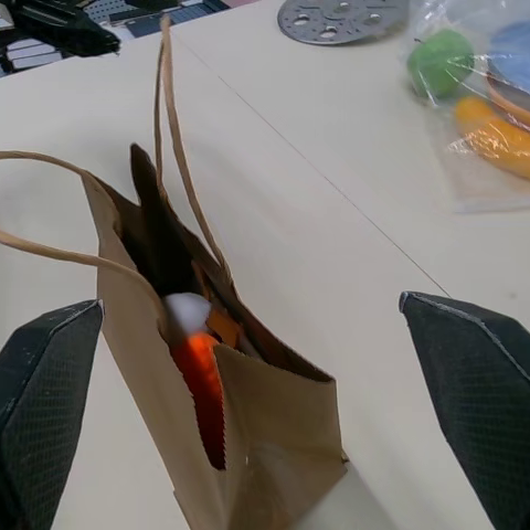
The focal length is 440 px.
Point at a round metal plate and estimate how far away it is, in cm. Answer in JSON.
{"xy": [326, 22], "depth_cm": 68.5}
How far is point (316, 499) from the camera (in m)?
0.273
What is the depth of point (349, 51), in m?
0.639
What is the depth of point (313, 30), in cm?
67.7
